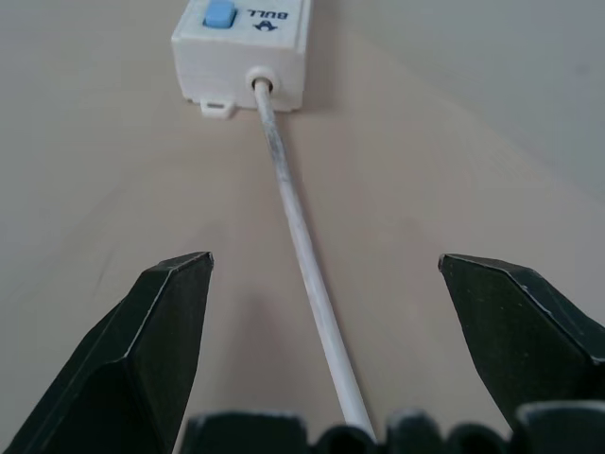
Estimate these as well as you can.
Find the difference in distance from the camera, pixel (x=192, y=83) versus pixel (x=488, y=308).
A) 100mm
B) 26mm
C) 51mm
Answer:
A) 100mm
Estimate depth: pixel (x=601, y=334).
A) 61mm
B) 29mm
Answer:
A) 61mm
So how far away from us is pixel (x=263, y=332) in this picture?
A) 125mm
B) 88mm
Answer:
A) 125mm
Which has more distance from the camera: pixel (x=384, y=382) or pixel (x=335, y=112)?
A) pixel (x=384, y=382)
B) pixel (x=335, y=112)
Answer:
B) pixel (x=335, y=112)
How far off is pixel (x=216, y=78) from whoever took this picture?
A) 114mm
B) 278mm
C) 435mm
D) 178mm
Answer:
D) 178mm
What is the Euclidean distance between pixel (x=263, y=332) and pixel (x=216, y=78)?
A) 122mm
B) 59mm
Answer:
A) 122mm
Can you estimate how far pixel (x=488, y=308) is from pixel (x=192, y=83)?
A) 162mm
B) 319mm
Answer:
A) 162mm
